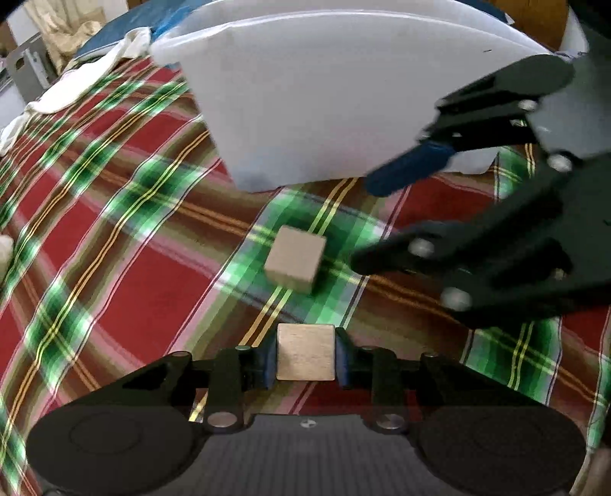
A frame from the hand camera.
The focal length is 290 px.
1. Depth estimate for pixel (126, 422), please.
Around 1.9 inches
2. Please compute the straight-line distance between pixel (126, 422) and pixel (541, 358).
Around 9.0 inches
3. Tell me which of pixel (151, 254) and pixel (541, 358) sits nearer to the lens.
Pixel (541, 358)
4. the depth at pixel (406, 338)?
Around 6.3 inches
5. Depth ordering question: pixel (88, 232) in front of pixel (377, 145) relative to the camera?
No
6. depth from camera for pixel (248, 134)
Around 6.6 inches
